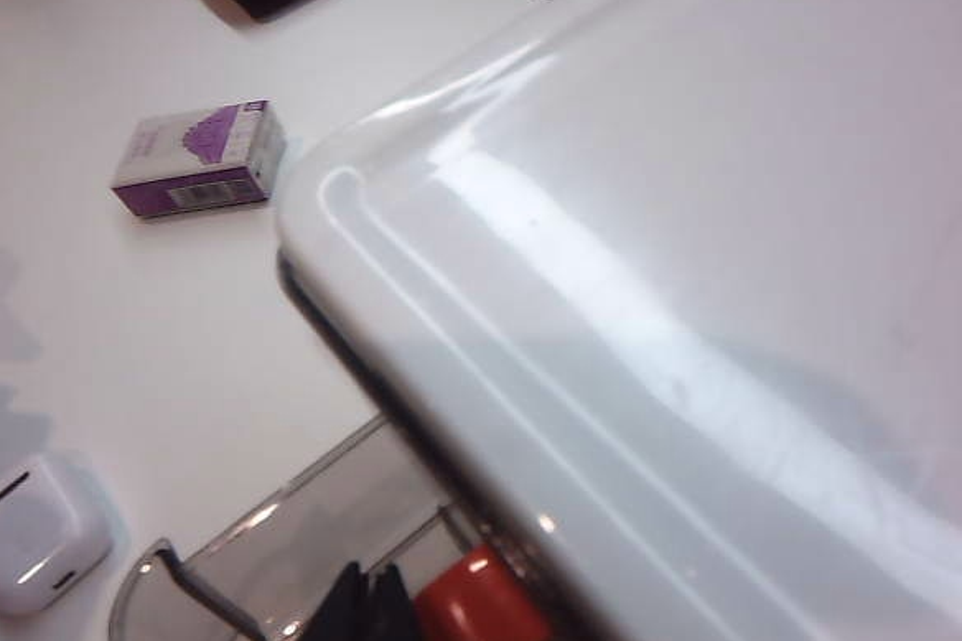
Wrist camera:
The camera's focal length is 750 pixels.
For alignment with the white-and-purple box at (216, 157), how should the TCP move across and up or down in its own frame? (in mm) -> left: 108 millimetres, down: 48 millimetres
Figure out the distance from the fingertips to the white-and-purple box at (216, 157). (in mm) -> about 308 millimetres
